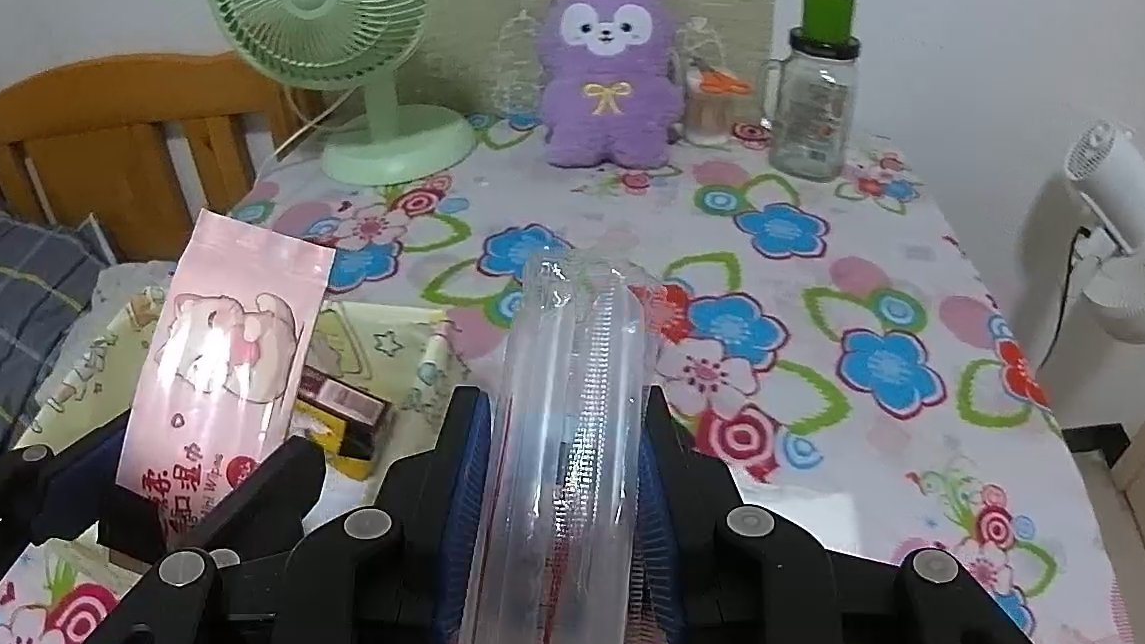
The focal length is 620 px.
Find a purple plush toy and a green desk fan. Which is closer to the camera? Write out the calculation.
Purple plush toy: at (611, 86), depth ≈ 57.3 cm
Green desk fan: at (331, 6), depth ≈ 45.7 cm
Compare the depths: 45.7 < 57.3
Closer to the camera: green desk fan
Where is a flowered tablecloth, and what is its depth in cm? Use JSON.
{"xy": [861, 286], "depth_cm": 43.7}
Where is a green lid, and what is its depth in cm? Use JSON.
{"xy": [829, 14], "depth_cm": 49.4}
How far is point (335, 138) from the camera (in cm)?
65.4
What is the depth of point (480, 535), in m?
0.096
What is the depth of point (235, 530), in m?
0.099
